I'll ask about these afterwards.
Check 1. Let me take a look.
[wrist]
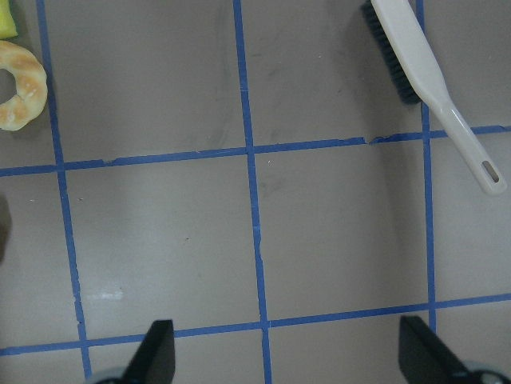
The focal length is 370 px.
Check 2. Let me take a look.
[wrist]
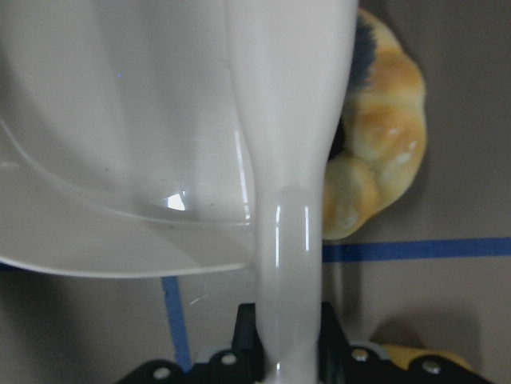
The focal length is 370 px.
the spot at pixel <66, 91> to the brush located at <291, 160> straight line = 131 mm
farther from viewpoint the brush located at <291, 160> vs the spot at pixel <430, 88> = The spot at pixel <430, 88>
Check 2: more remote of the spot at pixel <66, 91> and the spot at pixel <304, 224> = The spot at pixel <66, 91>
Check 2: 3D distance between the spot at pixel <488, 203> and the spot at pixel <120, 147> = 184 mm
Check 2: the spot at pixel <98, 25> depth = 174 mm
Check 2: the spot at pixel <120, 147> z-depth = 191 mm
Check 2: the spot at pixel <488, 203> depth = 175 mm
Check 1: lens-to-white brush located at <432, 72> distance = 437 mm
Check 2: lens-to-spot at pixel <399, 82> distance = 158 mm
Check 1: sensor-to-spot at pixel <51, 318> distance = 493 mm
